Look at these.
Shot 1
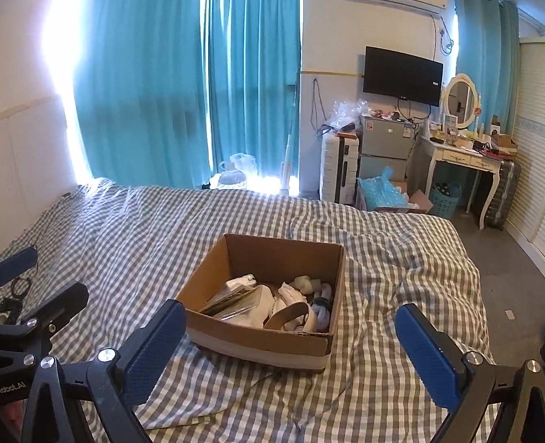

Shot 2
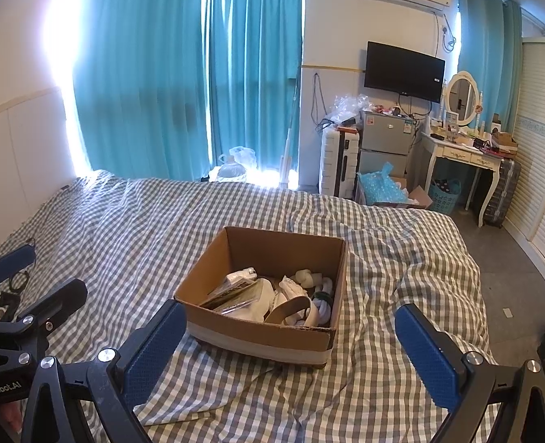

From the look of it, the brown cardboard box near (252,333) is 0.28 metres from the camera.
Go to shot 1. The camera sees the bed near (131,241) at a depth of 0.57 metres.
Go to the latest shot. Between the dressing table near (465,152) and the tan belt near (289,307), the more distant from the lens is the dressing table.
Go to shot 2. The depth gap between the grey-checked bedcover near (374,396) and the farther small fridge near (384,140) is 1.47 metres.
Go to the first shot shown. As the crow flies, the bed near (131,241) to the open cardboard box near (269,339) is 0.47 metres.
